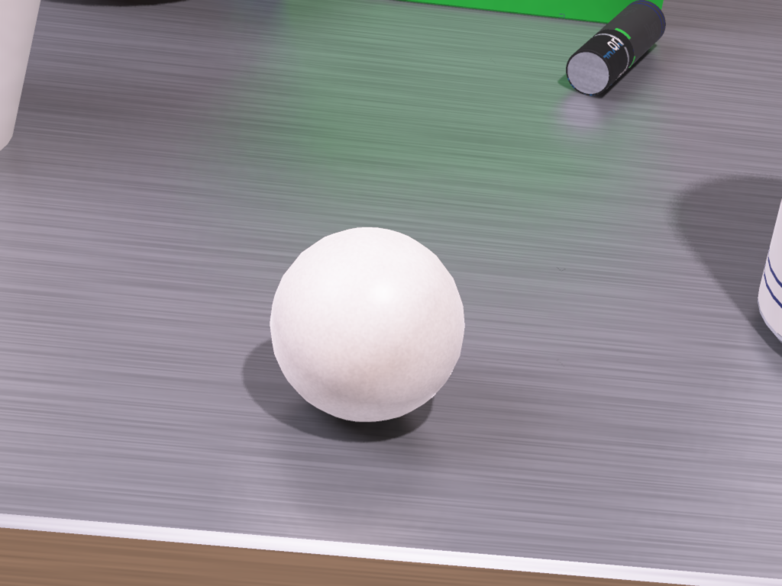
- closer to camera (the battery @ (615, 47) vs the ball @ (367, 324)): the ball
- viewer distance to the point at (382, 391): 51.3 centimetres
- the battery @ (615, 47) ↔ the point at (382, 391) distance: 22.6 centimetres
- the point at (16, 93) observed depth: 61.7 centimetres
